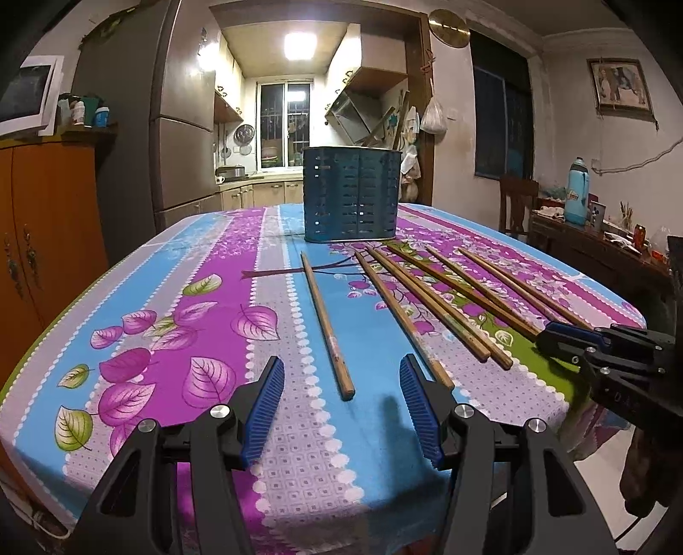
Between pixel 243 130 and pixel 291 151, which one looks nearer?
pixel 243 130

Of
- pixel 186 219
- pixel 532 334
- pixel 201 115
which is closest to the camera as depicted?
pixel 532 334

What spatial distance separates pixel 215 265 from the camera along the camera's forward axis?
0.302 metres

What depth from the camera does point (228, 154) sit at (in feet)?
9.753

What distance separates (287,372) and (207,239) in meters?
0.365

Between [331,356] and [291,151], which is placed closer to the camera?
[331,356]

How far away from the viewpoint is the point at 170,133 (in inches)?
26.82

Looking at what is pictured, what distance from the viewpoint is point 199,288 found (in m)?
0.245

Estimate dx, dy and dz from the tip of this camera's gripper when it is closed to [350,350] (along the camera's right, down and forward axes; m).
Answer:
(0.006, 0.004, 0.035)

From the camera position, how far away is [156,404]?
112mm

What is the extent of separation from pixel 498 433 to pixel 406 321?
0.418 ft

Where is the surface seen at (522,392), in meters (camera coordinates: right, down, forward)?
(0.110, 0.061, 0.122)

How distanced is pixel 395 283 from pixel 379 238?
157 millimetres

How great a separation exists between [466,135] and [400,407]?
6.292 ft

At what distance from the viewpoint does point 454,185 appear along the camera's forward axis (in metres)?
1.568

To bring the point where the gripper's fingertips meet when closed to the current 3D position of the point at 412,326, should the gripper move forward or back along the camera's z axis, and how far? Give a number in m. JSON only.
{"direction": "forward", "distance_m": 0.052}

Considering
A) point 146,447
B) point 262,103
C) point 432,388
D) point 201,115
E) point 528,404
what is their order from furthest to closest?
point 262,103 > point 201,115 > point 528,404 > point 432,388 > point 146,447

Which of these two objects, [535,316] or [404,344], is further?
[535,316]

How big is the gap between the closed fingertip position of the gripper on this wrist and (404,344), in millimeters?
59

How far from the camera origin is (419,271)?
29.0 centimetres

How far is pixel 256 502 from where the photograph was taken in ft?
0.247

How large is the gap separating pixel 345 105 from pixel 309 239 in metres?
2.479

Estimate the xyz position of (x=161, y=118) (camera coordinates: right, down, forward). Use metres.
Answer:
(-0.618, -0.593, 0.598)

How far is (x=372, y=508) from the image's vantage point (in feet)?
0.249

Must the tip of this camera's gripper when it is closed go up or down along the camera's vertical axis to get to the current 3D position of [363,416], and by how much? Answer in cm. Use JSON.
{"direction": "down", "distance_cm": 2.7}

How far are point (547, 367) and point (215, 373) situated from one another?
22.2 cm

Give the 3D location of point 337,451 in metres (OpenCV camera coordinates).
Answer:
(-0.001, 0.071, 0.101)
